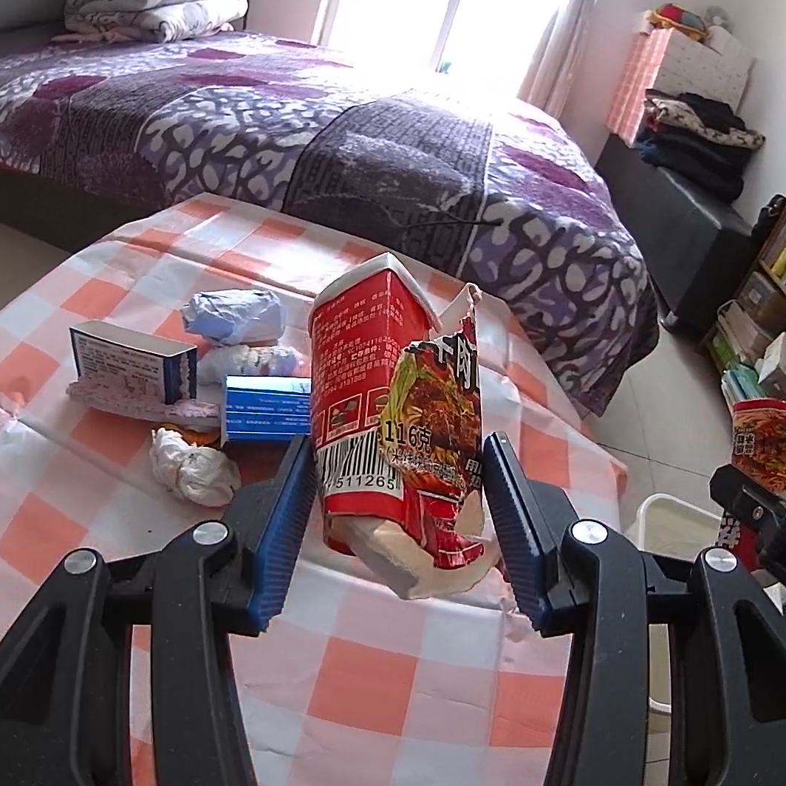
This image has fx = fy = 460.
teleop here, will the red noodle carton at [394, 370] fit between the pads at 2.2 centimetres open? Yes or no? no
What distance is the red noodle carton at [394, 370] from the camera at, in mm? Its depth is about 110 millimetres.
